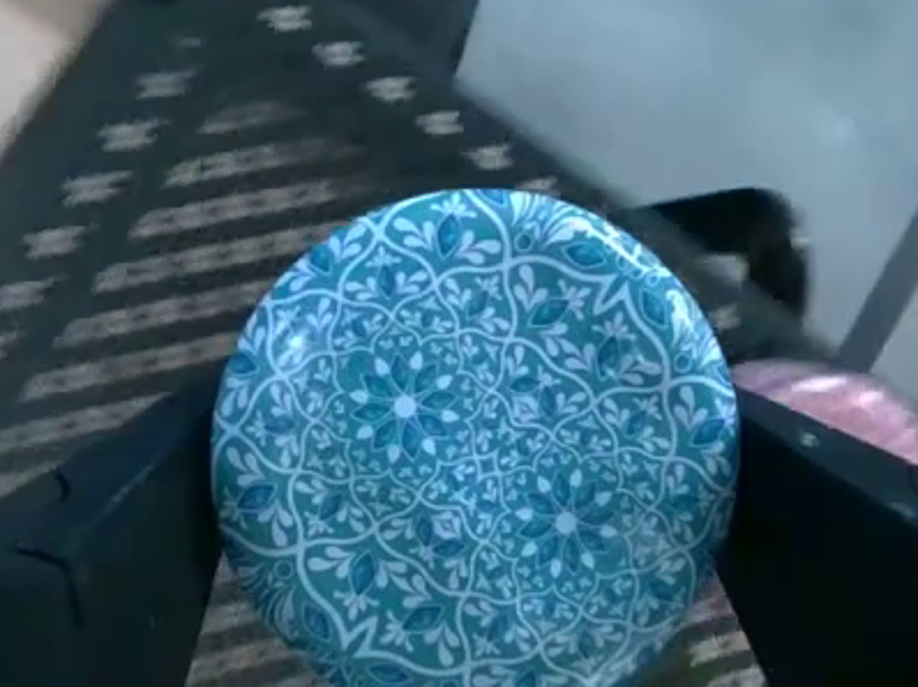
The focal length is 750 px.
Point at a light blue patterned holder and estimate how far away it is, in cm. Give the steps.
Location: (473, 436)
Edge pixels: (213, 439), (736, 439)
Size in the image = 736 − 213 = 523 px
True size ≈ 6.0 cm
Depth = focal length × true size / size in the image = 750 × 6.0 / 523 = 8.6 cm
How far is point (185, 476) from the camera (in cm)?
8.2
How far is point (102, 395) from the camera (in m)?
0.190
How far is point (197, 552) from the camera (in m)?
0.087
